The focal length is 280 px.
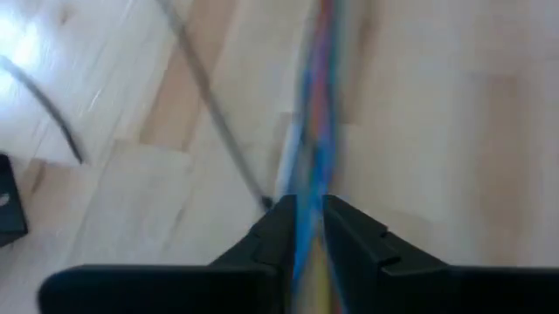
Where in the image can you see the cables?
[318, 105]

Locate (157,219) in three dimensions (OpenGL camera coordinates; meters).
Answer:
(-0.063, -0.031, -0.144)

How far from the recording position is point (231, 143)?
0.505 ft

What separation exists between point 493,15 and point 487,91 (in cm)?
5.3

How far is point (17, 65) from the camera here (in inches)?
6.93

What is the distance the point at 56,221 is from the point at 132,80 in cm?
8.7

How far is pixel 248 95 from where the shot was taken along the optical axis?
16.2 cm

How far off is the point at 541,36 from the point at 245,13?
0.577 ft

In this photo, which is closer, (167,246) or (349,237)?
(349,237)

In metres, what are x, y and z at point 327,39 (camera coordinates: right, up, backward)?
(0.028, 0.072, -0.170)

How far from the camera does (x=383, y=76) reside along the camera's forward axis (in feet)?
0.528

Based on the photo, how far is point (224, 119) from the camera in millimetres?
158

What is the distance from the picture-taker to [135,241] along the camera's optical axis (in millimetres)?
142

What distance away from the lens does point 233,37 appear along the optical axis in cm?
17.4

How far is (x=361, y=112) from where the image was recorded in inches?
6.11

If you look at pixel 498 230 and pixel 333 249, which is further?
pixel 498 230

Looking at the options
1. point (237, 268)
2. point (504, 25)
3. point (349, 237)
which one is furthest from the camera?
point (504, 25)

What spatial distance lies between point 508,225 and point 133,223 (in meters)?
0.186
